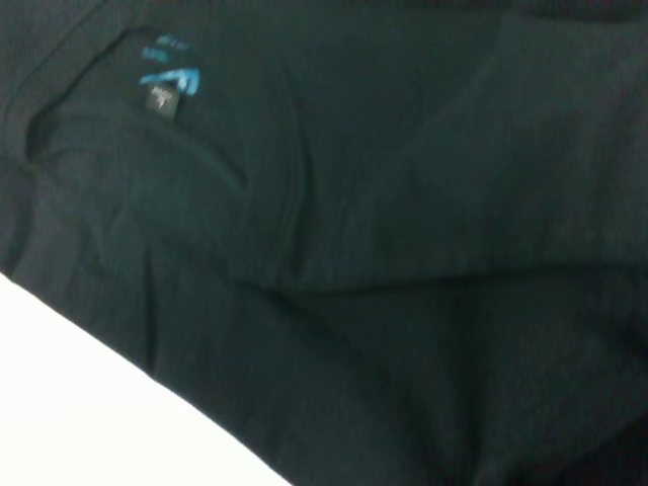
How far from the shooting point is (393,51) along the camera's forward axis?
0.884ft

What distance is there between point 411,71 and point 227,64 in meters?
0.092

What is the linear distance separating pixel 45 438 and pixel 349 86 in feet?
0.769

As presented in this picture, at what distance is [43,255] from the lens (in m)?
0.327

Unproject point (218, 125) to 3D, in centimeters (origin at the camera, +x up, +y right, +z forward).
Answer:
(5.8, -5.5, 30.1)

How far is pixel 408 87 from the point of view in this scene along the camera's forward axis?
0.268m

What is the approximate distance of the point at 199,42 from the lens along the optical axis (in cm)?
30.4

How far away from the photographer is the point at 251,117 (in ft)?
0.953

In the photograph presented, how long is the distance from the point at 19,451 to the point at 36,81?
20.2 centimetres

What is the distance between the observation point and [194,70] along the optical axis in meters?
0.307

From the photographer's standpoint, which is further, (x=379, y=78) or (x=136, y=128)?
(x=136, y=128)

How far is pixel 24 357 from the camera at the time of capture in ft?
1.089

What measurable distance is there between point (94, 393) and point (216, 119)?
14.6 centimetres

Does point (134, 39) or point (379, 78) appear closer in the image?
point (379, 78)

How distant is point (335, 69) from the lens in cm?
27.7

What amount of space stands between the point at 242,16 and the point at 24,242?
0.554 ft

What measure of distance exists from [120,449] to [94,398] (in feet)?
0.097

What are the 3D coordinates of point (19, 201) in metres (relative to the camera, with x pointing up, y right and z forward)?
(0.023, -0.171, 0.340)

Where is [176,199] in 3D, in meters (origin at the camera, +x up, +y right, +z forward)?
(0.021, -0.073, 0.294)

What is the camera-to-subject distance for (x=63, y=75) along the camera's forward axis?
340 mm
